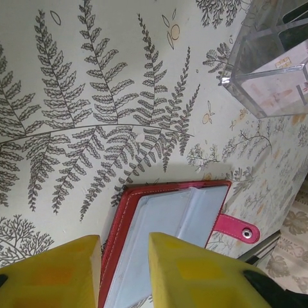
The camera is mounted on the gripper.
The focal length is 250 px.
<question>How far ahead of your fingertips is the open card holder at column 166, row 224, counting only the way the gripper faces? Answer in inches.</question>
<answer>2.8</answer>
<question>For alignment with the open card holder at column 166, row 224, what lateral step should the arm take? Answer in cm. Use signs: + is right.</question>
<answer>3.1</answer>
